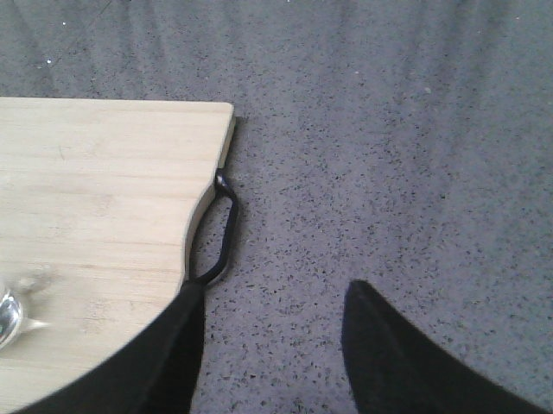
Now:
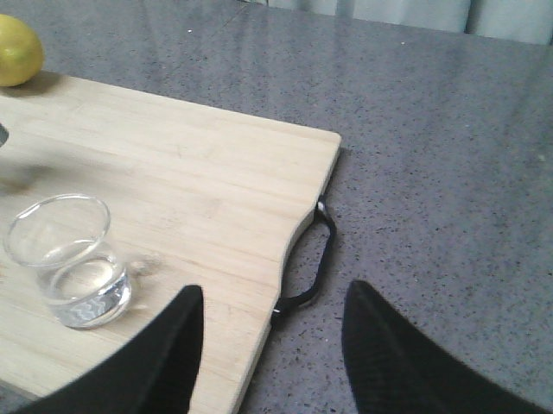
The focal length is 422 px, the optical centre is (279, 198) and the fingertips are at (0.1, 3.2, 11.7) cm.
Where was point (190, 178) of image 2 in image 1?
[76, 178]
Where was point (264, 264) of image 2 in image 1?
[165, 250]
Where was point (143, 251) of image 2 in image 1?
[32, 266]
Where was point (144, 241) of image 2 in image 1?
[32, 255]
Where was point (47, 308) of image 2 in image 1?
out of view
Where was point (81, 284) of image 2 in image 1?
out of view
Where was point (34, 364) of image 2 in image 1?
out of view
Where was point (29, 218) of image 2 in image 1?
out of view
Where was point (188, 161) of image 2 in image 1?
[73, 161]
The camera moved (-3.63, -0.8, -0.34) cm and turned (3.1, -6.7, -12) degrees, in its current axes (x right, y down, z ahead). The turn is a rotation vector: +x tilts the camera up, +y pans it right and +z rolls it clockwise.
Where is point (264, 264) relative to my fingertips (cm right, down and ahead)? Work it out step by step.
Same point in image 1: (165, 250)
Lens distortion: small
With the camera's turn undone = (165, 250) rotated by (-3.1, 6.7, 12) degrees = (205, 252)
Parallax in x = 205 - 264 = -59 px
Pixels from centre = 205 - 279 = -74 px
Depth = (focal length · move right - pixels from centre · move ahead) / parallax = (422 · (-3.63) - (-74) · (-0.34)) / (-59) = (-1531.86 - 25.16) / (-59) = -1557.02 / (-59) = 26.4 cm
Right of the camera = (x - centre x) · depth / focal length = (264 - 279) · 26.4 / 422 = -0.9 cm
Down from the camera = (y - centre y) · depth / focal length = (264 - 198) · 26.4 / 422 = 4.1 cm
Offset = (right, down, depth) - fingertips = (-0.9, 4.1, 26.4) - (0.1, 3.2, 11.7) = (-1.0, 0.9, 14.7) cm
Would the fingertips close on that exact spot? no
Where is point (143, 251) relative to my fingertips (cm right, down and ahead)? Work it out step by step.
Same point in image 1: (32, 266)
Lens distortion: small
With the camera's turn undone = (32, 266) rotated by (-3.1, 6.7, 12) degrees = (82, 239)
Parallax in x = 82 - 143 = -61 px
Pixels from centre = 82 - 279 = -197 px
Depth = (focal length · move right - pixels from centre · move ahead) / parallax = (422 · (-3.63) - (-197) · (-0.34)) / (-61) = (-1531.86 - 66.98) / (-61) = -1598.84 / (-61) = 26.2 cm
Right of the camera = (x - centre x) · depth / focal length = (143 - 279) · 26.2 / 422 = -8.4 cm
Down from the camera = (y - centre y) · depth / focal length = (251 - 198) · 26.2 / 422 = 3.3 cm
Offset = (right, down, depth) - fingertips = (-8.4, 3.3, 26.2) - (0.1, 3.2, 11.7) = (-8.5, 0.1, 14.5) cm
Would the fingertips close on that exact spot? no
